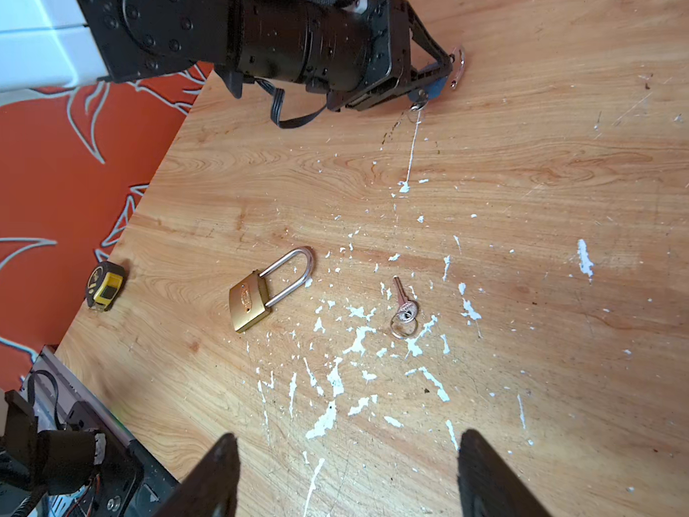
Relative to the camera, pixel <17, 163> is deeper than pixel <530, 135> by 25 cm.
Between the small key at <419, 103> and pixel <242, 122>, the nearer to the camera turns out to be the small key at <419, 103>.
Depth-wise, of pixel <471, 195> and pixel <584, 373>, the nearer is pixel <584, 373>.
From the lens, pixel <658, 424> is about 20 cm away.
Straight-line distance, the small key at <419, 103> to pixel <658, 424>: 31 cm.
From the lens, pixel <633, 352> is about 21 cm away.
